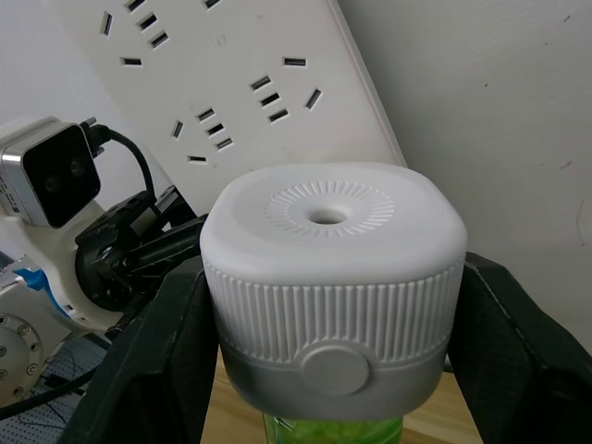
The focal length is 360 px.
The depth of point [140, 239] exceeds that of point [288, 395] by 108 millimeters.
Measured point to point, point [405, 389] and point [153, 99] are 124 millimeters apart.
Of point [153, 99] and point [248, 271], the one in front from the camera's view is point [248, 271].
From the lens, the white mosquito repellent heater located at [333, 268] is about 63 millimeters away.
